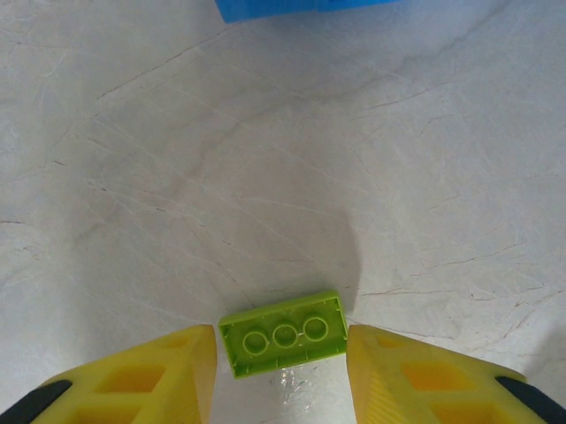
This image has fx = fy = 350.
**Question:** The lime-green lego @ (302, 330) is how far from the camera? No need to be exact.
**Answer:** That's 181 millimetres.

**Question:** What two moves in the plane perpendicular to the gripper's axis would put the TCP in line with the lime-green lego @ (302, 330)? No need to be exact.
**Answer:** The gripper should go 12 millimetres right and 62 millimetres down.

